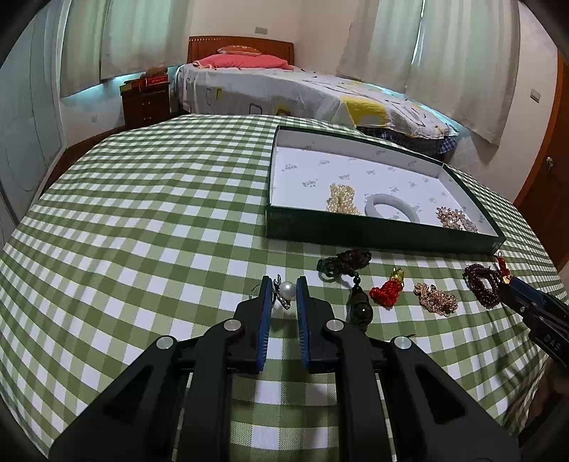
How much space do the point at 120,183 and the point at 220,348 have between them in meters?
0.269

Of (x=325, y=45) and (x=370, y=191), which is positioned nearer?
(x=370, y=191)

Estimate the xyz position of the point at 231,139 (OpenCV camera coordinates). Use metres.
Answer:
(-0.089, -0.151, 0.341)

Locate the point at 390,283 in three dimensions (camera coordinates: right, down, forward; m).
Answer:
(0.081, 0.042, 0.151)

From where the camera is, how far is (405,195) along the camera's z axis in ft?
0.909

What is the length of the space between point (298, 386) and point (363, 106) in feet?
2.202

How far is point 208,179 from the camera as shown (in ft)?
0.797

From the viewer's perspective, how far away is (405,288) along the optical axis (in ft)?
0.533

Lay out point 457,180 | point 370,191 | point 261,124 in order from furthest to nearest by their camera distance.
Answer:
point 261,124 → point 457,180 → point 370,191

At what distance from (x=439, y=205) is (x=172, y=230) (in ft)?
1.154

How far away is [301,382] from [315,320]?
0.058 metres

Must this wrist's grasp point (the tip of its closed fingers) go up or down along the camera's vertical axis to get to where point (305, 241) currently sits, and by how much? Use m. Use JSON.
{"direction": "up", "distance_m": 0.024}

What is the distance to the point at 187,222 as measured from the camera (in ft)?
0.616

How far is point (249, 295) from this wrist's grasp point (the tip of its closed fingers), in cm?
3.0

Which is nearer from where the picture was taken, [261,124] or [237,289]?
[237,289]

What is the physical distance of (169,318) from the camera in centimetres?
12.1

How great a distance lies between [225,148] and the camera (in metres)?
0.310

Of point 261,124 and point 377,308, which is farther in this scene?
point 261,124

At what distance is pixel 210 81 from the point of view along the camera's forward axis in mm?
1058

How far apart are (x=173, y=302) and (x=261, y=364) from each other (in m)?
0.098

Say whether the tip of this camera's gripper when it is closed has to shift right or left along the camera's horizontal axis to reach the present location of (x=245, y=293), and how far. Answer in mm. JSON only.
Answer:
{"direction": "left", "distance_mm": 27}

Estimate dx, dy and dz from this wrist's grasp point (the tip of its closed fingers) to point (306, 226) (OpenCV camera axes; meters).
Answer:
(0.017, -0.037, 0.044)

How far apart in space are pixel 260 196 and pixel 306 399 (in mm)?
190

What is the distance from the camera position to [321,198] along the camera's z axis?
238mm

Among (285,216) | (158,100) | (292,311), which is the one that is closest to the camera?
(292,311)

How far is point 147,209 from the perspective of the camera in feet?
0.632

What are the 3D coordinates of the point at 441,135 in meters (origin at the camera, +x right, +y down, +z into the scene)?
(1.016, -0.603, 1.050)
